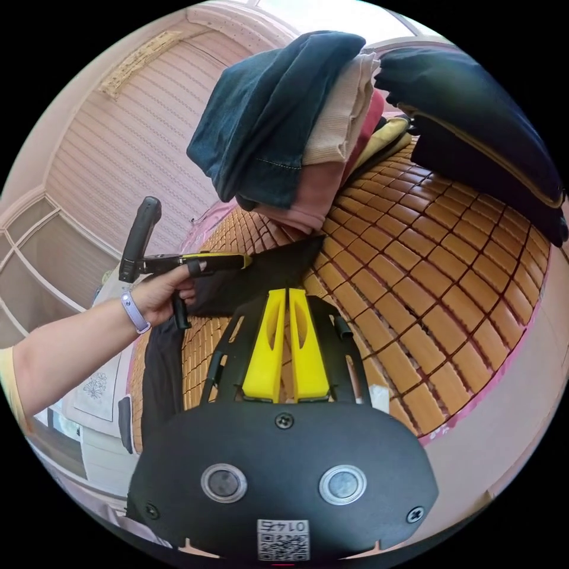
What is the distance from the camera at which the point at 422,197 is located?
137 mm

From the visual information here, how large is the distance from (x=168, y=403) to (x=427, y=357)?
0.44 m

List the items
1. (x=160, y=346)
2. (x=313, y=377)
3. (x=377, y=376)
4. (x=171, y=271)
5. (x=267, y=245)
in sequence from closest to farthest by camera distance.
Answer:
(x=313, y=377) < (x=377, y=376) < (x=171, y=271) < (x=267, y=245) < (x=160, y=346)

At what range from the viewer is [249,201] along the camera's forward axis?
0.20 metres

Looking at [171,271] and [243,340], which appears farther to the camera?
[171,271]

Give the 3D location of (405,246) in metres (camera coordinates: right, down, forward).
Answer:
(0.116, -0.042, 0.134)

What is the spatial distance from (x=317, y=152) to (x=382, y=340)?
7.34 inches

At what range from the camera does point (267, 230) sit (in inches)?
12.92

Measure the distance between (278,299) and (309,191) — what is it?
0.458 feet

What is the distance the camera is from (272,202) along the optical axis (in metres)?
0.18

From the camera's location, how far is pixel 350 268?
6.48 inches

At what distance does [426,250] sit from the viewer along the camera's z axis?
0.12m

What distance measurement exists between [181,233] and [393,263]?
6.366 feet

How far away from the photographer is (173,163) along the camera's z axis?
1072 millimetres

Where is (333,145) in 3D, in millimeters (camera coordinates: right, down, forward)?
(48, -143, 124)

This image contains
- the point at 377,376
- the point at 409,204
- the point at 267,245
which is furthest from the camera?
the point at 267,245

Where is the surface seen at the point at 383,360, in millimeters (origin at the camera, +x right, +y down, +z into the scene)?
(75, 53, 108)

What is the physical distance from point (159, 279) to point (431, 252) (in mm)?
306

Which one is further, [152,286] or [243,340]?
[152,286]

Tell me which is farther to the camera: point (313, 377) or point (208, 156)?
point (208, 156)

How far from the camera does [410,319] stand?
107 mm

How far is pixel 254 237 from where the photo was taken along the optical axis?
35.0cm

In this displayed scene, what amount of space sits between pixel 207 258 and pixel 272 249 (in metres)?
0.10
